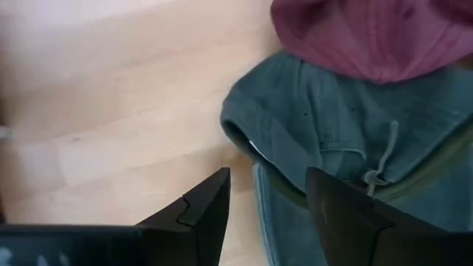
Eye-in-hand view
For the fingertips to be even with the maroon hat beneath, the arm must advance 12 centimeters.
To aim the arm at the maroon hat beneath, jog it 11 centimeters right and 6 centimeters up.
